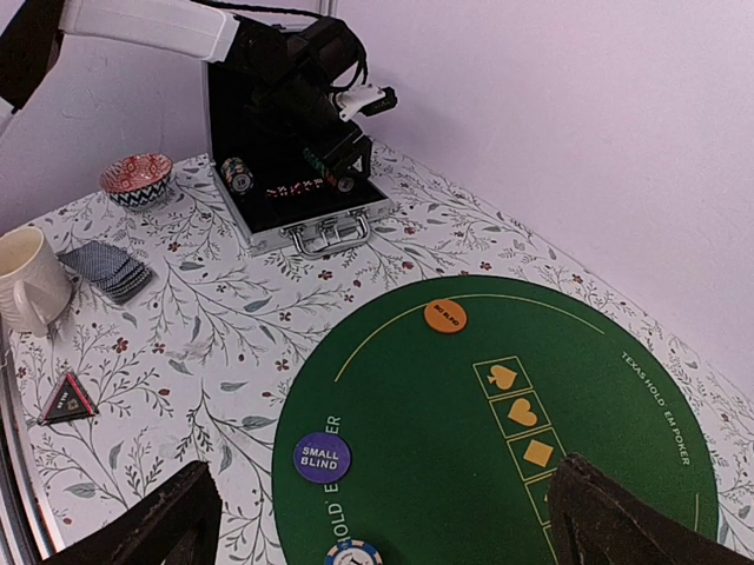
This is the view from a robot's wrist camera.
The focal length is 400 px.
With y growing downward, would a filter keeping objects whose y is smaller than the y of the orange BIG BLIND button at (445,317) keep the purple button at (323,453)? No.
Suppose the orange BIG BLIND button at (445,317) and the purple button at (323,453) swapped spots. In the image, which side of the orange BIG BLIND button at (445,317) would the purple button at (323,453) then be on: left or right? Right.
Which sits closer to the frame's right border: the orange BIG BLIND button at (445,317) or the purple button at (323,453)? The orange BIG BLIND button.
